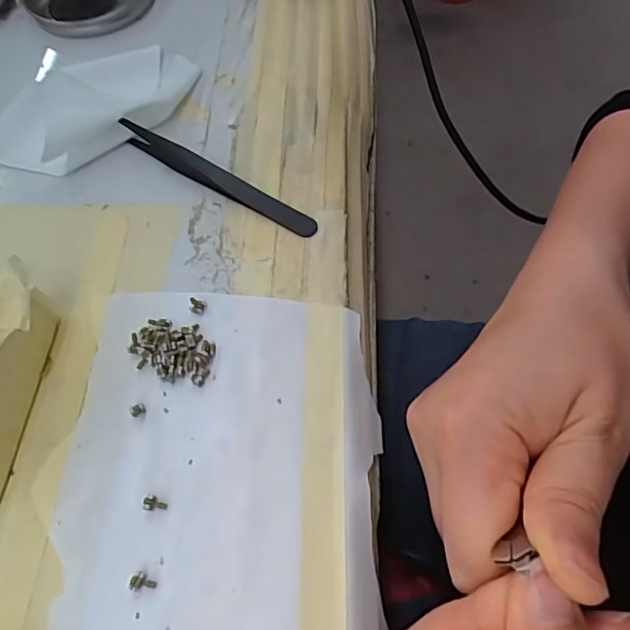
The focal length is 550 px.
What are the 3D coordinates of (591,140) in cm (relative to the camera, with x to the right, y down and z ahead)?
(15.9, -10.0, 31.4)

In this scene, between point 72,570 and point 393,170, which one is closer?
point 72,570

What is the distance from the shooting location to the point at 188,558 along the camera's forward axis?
0.184m

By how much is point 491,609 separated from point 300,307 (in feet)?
0.420

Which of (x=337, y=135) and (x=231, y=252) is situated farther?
(x=337, y=135)

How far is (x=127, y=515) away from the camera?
19.0cm

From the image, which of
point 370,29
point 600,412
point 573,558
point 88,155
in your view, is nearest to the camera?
point 573,558

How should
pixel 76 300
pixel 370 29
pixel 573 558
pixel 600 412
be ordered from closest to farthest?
pixel 573 558, pixel 600 412, pixel 76 300, pixel 370 29

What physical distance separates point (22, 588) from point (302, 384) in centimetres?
11.6

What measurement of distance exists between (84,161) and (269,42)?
0.122 metres

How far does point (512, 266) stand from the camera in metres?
1.148

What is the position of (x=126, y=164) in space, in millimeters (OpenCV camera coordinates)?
(-94, -75, 273)

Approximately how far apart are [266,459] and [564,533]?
3.97 inches

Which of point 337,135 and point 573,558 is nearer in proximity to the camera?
point 573,558

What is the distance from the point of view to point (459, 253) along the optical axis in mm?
1214

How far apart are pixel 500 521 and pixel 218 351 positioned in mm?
120

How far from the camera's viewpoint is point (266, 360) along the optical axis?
0.217 m

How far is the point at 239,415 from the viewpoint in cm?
20.8

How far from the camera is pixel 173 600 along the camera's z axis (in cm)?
17.7

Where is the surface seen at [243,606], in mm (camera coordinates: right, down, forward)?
(-23, 93, 175)

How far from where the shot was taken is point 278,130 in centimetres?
27.6

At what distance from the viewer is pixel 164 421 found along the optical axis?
0.207 meters

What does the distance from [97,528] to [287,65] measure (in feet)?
0.792
